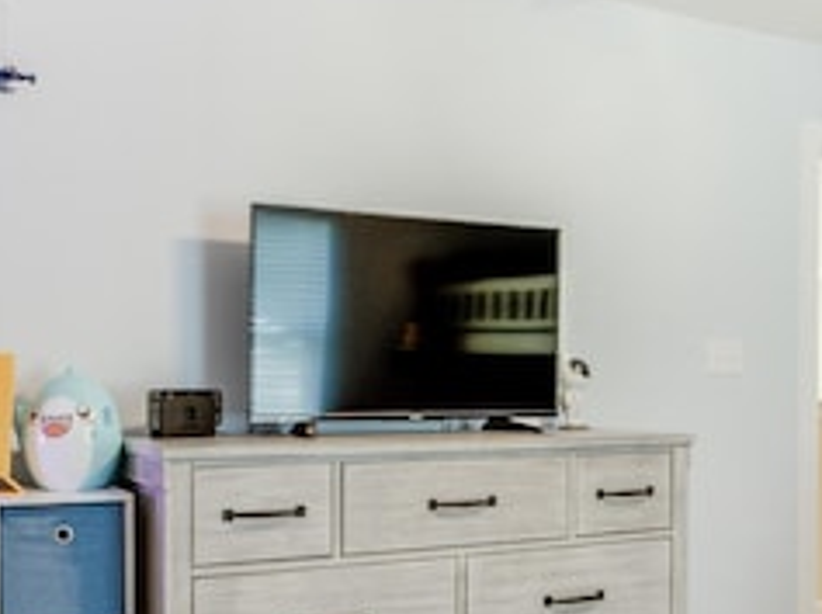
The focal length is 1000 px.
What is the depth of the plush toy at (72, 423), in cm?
229.3
